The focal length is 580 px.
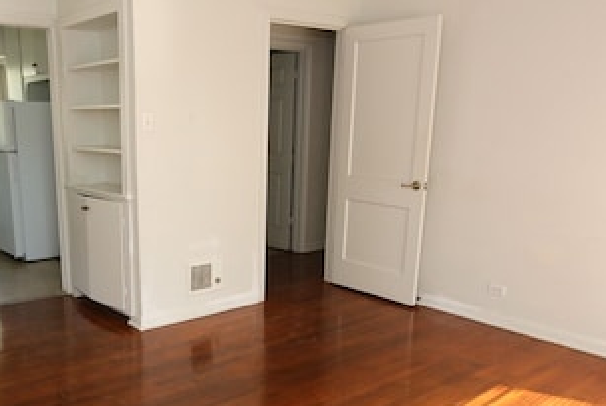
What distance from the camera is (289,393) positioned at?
2.94 metres

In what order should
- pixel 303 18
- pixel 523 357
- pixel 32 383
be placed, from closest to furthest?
1. pixel 32 383
2. pixel 523 357
3. pixel 303 18

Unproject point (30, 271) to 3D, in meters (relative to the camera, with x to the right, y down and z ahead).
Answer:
(-2.46, 0.62, 4.91)

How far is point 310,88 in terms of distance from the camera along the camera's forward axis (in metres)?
5.78

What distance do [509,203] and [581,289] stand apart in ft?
2.15

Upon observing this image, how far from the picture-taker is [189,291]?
394 centimetres

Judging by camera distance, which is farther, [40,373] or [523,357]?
[523,357]

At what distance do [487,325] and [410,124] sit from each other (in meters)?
1.46

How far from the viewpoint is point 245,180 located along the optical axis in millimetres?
4158

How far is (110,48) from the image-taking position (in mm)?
4218

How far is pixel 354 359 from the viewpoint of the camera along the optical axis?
3.42 meters

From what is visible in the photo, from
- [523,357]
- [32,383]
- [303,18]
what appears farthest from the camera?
[303,18]

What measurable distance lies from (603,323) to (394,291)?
1.32 m

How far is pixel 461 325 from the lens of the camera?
4110 mm

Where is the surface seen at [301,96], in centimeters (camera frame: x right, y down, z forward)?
(-5, -103, 584)

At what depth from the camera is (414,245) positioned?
14.3 ft

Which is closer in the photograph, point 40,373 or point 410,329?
point 40,373

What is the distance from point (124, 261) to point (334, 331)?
146cm

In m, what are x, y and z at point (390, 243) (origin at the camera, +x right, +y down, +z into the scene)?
(0.62, 0.31, 4.50)

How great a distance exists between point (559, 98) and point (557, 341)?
1466mm

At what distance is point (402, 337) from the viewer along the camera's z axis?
3815 millimetres

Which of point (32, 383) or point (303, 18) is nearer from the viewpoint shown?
point (32, 383)

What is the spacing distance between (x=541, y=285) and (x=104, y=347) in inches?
108
